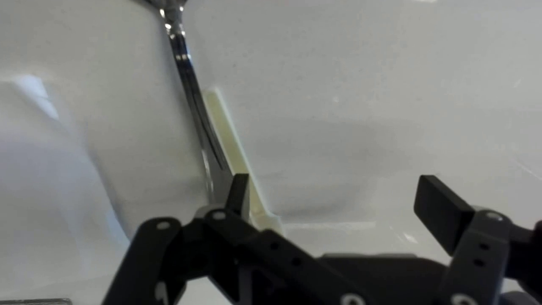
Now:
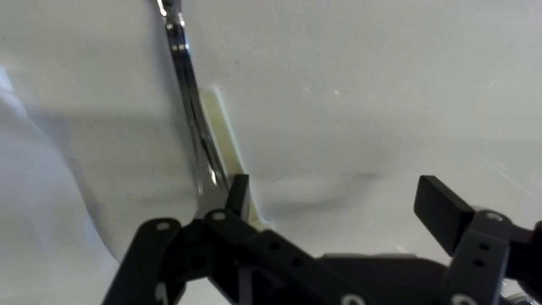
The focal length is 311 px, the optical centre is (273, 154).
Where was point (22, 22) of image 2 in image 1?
[53, 40]
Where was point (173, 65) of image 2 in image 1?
[178, 71]
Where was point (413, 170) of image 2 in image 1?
[414, 168]
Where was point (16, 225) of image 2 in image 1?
[50, 217]
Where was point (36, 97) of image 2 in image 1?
[65, 103]
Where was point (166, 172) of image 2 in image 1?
[177, 168]
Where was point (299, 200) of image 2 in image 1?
[303, 195]
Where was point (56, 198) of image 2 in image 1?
[83, 193]
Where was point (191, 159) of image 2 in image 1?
[199, 156]
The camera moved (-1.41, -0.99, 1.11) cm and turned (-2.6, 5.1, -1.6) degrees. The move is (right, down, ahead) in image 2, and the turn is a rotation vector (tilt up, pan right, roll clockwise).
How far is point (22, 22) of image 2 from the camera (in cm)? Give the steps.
Same point in image 1: (53, 40)
Lens distortion: small
Corrected for the turn = (53, 40) rotated by (2.6, -5.1, 1.6) degrees = (8, 8)
Disparity in x = 8 - 22 = -14 px
Pixels from centre = 8 - 273 = -265 px
Depth = (focal length * move right - pixels from centre * move ahead) / disparity = (311 * (-1.41) - (-265) * 1.11) / (-14) = (-438.51 - (-294.15)) / (-14) = -144.36 / (-14) = 10.3 cm
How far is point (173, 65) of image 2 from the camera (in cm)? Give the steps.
Same point in image 1: (178, 71)
Lens distortion: small
Corrected for the turn = (178, 71) rotated by (2.6, -5.1, 1.6) degrees = (148, 50)
Disparity in x = 148 - 173 = -25 px
Pixels from centre = 148 - 273 = -125 px
Depth = (focal length * move right - pixels from centre * move ahead) / disparity = (311 * (-1.41) - (-125) * 1.11) / (-25) = (-438.51 - (-138.75)) / (-25) = -299.76 / (-25) = 12.0 cm
